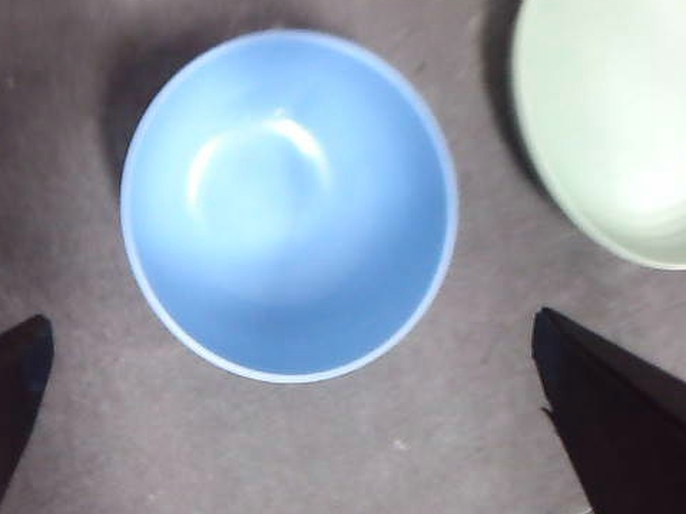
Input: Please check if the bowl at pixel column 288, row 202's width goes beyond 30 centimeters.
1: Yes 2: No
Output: 2
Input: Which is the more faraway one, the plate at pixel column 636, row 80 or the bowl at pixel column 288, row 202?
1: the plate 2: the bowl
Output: 1
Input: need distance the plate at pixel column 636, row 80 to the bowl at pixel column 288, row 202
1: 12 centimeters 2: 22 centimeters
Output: 2
